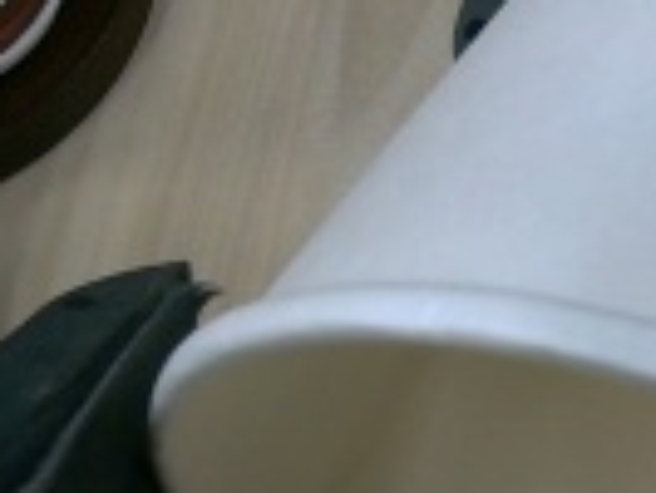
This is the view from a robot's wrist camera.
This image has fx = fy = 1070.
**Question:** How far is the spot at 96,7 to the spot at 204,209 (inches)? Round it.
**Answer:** ~2 in

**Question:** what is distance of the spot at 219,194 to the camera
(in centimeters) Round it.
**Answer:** ~23 cm

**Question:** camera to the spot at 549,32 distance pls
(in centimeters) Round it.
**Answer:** ~7 cm

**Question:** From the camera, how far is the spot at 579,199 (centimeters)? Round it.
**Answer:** ~6 cm

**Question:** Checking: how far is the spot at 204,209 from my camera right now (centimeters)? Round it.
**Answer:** ~23 cm

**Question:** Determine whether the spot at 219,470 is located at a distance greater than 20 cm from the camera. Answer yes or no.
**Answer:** No

